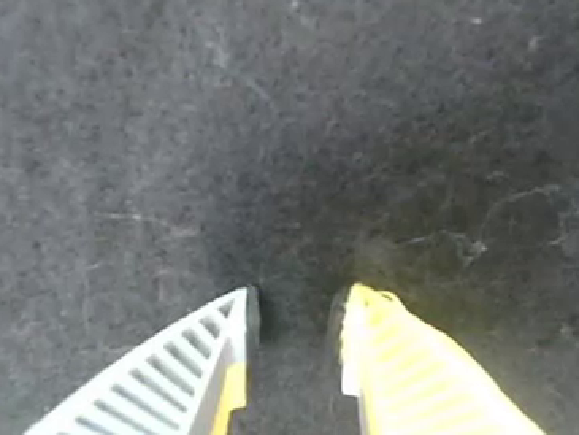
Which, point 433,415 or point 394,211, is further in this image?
point 394,211

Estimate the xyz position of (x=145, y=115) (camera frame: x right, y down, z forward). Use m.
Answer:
(-0.025, -0.018, 0.122)

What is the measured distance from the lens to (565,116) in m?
0.118

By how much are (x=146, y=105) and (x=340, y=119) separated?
33mm

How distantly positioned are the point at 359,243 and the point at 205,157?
0.106 feet

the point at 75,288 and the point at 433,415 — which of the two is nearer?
the point at 433,415

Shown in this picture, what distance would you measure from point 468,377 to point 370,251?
0.040 m

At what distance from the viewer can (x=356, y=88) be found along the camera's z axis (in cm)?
11.7

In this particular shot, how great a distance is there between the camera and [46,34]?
0.116 meters

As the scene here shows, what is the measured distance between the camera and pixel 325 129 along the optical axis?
0.399ft

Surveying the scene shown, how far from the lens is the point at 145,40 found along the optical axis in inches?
4.55

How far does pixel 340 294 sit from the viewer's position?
13.8 cm

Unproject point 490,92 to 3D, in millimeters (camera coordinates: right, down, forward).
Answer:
(33, -20, 117)

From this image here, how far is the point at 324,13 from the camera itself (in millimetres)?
111

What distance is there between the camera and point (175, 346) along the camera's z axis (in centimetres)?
10.6

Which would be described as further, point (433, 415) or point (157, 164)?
point (157, 164)

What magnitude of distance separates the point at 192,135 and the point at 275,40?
0.89 inches

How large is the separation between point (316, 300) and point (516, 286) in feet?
0.123

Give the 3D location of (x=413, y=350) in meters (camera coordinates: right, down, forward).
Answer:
(0.018, 0.019, 0.105)

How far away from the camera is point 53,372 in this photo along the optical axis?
6.03 inches
